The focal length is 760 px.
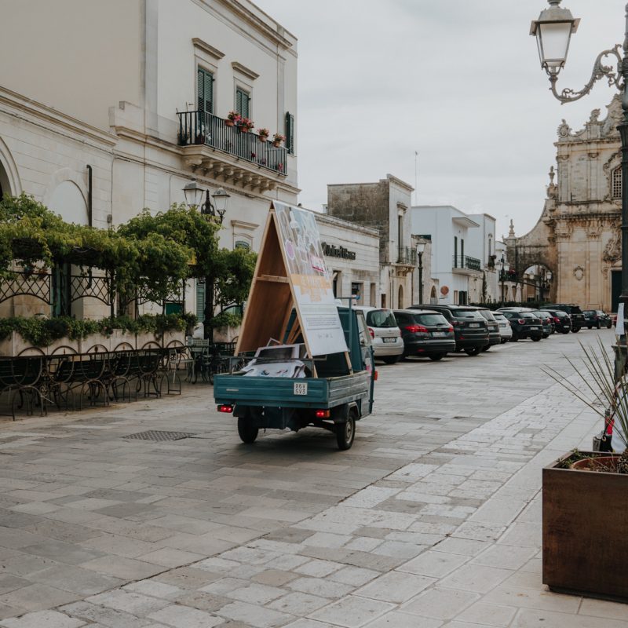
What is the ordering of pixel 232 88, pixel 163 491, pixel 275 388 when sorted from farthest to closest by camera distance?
pixel 232 88
pixel 275 388
pixel 163 491

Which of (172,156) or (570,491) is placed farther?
(172,156)

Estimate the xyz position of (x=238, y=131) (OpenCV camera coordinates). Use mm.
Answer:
(-2370, -5711, 23875)

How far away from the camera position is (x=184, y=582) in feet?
15.8

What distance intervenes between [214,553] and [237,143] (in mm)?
19772

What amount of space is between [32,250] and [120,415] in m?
2.91

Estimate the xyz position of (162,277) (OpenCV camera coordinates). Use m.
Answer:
(-2.89, -0.70, 14.53)

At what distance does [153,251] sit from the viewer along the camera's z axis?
1401 cm

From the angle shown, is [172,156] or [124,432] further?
[172,156]

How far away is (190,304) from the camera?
74.2ft

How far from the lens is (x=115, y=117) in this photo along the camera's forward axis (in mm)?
19422

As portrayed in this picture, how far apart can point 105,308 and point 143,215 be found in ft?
10.1

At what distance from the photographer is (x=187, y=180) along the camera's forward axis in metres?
22.3

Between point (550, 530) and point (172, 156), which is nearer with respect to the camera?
point (550, 530)

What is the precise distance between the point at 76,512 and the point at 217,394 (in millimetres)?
2879

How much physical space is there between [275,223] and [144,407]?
5.26m

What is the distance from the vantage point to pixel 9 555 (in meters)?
5.24

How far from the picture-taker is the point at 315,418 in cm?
926

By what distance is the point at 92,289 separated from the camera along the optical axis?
1689 cm

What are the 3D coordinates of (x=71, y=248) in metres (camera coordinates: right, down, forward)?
(-3.94, -1.06, 12.38)

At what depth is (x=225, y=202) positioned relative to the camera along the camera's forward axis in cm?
1750

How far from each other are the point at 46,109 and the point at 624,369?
1379 centimetres

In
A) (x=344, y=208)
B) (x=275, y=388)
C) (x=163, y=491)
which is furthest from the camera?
(x=344, y=208)
